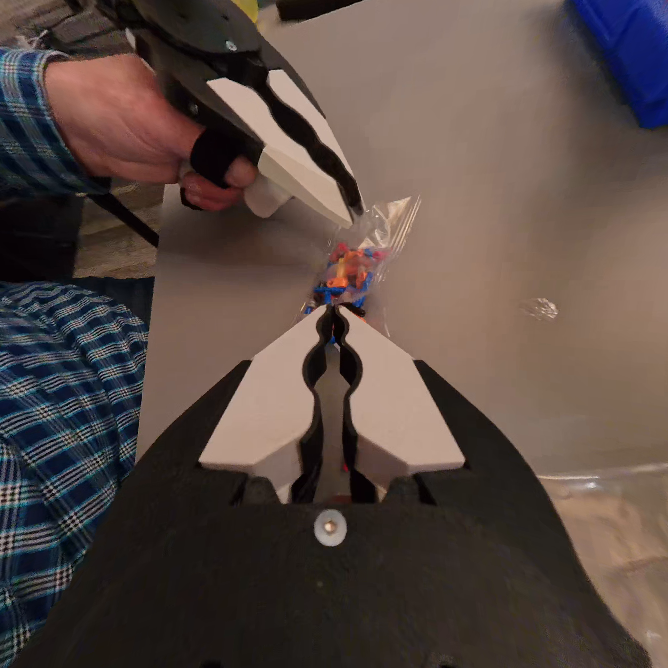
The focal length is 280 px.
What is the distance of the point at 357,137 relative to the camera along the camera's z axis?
0.869 ft

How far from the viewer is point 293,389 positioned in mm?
83

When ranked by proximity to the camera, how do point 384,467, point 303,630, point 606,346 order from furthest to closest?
point 606,346, point 384,467, point 303,630

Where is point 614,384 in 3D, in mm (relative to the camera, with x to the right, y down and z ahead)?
(162, 29, 161)

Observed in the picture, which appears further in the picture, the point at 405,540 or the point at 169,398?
the point at 169,398

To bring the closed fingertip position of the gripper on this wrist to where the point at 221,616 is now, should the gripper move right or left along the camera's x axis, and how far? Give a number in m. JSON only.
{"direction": "left", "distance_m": 0.016}

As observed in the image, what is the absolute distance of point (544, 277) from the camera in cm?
18.9

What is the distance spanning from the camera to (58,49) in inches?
82.91

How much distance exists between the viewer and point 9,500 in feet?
0.413

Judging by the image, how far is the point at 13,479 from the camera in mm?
128

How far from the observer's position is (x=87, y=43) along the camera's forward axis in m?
2.047

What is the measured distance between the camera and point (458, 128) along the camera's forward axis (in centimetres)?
24.4

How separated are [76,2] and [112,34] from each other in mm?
698

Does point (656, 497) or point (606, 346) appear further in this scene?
point (606, 346)

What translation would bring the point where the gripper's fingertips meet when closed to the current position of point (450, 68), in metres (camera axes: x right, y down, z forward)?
(0.112, -0.241, 0.118)

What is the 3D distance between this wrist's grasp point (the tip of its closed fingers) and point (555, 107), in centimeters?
26.3

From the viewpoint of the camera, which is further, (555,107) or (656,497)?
(555,107)

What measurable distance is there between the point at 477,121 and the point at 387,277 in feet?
0.549

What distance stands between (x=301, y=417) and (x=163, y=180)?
23.4cm

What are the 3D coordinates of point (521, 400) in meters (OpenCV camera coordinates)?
(0.112, 0.040, 0.168)

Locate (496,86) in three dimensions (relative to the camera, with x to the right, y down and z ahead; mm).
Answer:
(146, -222, 251)

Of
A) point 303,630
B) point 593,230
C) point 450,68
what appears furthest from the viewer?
point 450,68

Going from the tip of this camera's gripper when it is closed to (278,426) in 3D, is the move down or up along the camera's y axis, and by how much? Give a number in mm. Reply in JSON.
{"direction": "down", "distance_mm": 39}

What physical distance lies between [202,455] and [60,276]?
1754mm

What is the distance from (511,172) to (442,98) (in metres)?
0.106

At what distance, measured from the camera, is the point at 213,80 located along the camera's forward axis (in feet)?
0.480

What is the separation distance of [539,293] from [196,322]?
0.256m
